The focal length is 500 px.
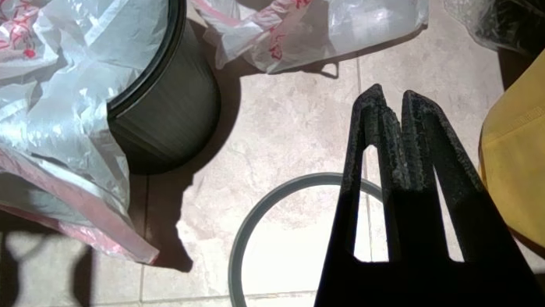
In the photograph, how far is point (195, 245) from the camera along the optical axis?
708 mm

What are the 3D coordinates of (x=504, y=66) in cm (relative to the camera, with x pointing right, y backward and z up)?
(34.8, -70.4, 13.0)

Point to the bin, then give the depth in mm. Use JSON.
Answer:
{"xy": [170, 101], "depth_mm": 560}

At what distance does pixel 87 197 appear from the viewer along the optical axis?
18.12 inches

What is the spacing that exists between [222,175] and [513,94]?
0.41 metres

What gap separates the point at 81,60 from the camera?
49.7cm

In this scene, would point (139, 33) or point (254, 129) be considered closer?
point (139, 33)

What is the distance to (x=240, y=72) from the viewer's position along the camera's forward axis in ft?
2.51

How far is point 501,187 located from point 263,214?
322mm

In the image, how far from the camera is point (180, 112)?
606 mm

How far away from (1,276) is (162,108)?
369 millimetres

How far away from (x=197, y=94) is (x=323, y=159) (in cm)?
20.0

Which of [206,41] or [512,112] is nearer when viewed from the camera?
[512,112]

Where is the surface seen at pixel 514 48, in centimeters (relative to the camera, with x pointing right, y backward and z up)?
(35.3, -67.9, 15.3)

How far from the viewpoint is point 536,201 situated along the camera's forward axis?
1.851 ft

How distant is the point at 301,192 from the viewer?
2.305ft

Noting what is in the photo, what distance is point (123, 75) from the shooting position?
497 mm
